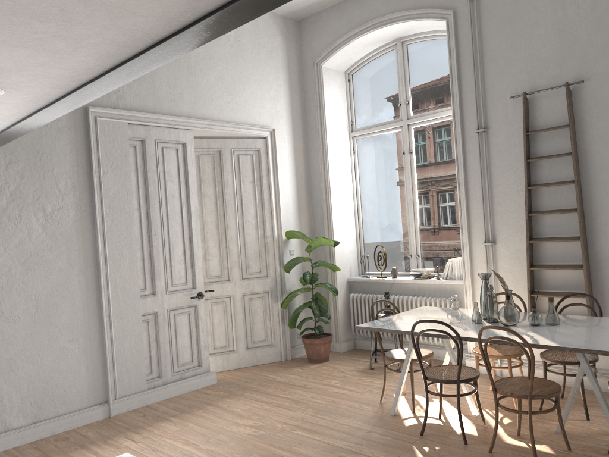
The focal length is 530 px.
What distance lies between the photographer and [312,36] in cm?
693

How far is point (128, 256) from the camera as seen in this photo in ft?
17.1

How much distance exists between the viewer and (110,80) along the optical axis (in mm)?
2623

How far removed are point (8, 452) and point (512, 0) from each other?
6.03 metres

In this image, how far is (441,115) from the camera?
20.4 feet

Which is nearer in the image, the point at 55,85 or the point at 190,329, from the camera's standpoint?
the point at 55,85

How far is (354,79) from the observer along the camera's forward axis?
7126 millimetres

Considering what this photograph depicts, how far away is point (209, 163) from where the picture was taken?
250 inches

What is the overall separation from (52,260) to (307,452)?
2.76 m

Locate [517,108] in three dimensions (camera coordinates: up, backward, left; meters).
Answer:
(1.22, -5.13, -2.07)

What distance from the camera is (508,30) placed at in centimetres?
515

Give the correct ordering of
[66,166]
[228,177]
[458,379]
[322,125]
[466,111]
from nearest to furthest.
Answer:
[458,379] < [66,166] < [466,111] < [228,177] < [322,125]

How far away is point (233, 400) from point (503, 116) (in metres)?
3.88

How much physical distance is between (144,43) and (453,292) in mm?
4721

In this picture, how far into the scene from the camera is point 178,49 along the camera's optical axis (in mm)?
2257

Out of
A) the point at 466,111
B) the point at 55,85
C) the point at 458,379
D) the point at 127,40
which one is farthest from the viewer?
the point at 466,111

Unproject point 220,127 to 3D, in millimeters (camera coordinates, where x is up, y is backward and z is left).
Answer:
(1214, -6079, 963)

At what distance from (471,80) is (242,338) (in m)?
3.91

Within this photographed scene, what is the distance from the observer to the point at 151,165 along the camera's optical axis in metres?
5.45

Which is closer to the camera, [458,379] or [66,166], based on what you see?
[458,379]

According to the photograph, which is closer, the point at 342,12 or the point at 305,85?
the point at 342,12

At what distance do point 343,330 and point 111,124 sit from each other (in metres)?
3.79

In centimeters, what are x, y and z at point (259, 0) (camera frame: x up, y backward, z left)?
(81, -184, 16)
